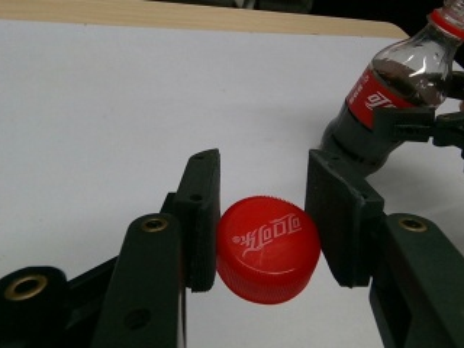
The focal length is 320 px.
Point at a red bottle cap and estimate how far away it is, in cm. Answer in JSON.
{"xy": [267, 248], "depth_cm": 8.9}
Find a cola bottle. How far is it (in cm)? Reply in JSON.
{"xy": [399, 87], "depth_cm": 22.8}
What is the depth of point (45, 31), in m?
0.296
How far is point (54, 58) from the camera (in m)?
0.279
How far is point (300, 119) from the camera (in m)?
0.332
